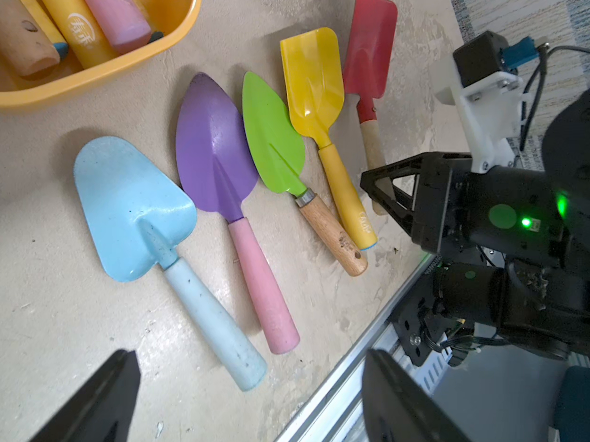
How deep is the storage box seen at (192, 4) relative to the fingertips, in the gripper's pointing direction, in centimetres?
15.5
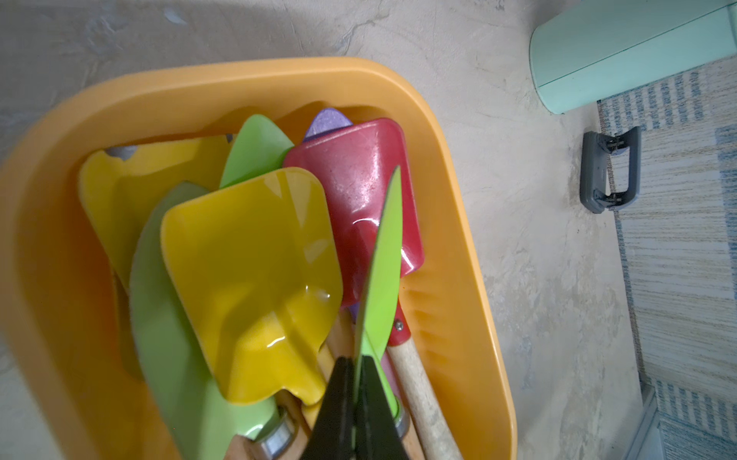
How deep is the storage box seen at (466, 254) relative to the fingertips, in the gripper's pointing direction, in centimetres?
5.7
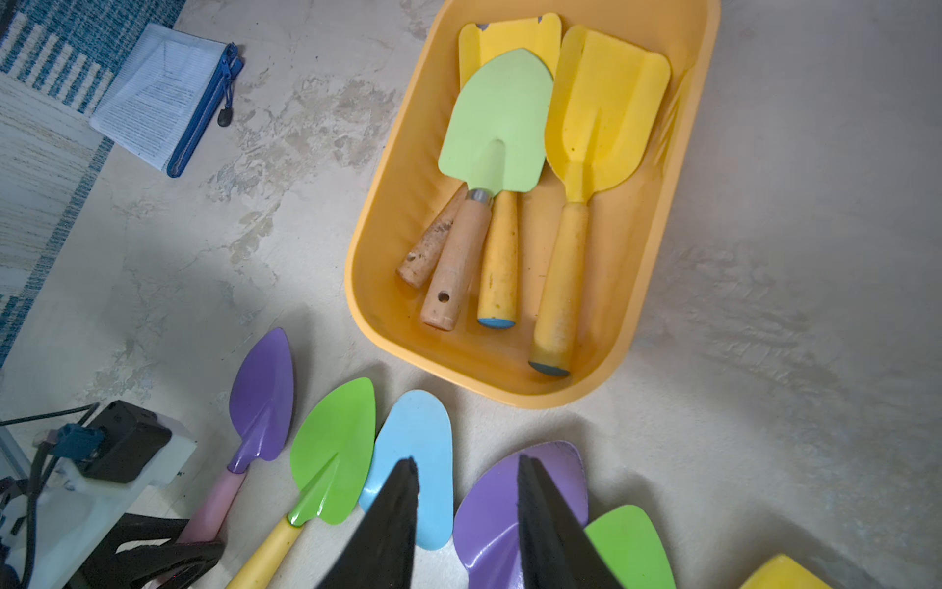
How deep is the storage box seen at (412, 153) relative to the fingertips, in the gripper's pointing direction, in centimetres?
18.2
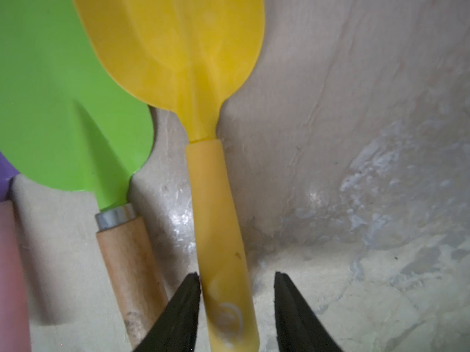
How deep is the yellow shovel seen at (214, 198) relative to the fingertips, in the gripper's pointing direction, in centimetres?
1.1
